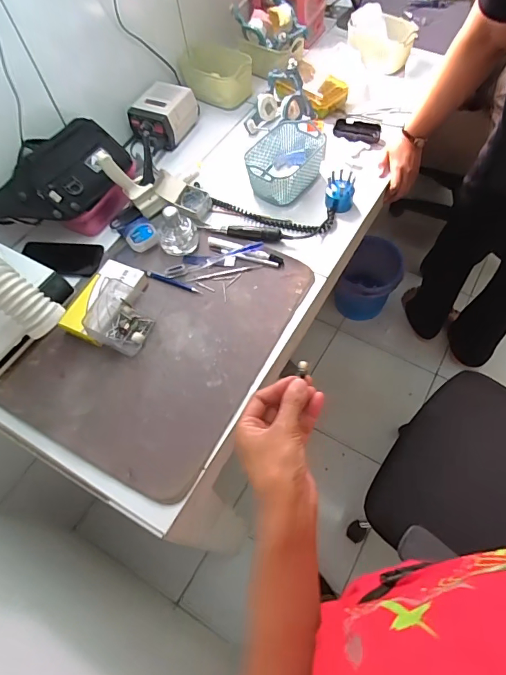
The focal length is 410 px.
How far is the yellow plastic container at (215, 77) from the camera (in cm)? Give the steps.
Edges: (182, 76), (252, 77)
True size ≈ 18.0 cm
Size in pixels = √((252 - 182)² + (77 - 76)²) = 70 px
Distance from the camera = focal length × true size / size in pixels = 410 × 18.0 / 70 = 105.4 cm
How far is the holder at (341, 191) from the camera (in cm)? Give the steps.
Edges: (342, 169), (337, 213)
True size ≈ 9.2 cm
Size in pixels = √((342 - 337)² + (213 - 169)²) = 44 px
Distance from the camera = focal length × true size / size in pixels = 410 × 9.2 / 44 = 85.7 cm
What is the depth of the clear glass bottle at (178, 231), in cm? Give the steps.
Edges: (174, 206), (174, 256)
True size ≈ 9.6 cm
Size in pixels = 256 - 206 = 50 px
Distance from the camera = focal length × true size / size in pixels = 410 × 9.6 / 50 = 78.7 cm
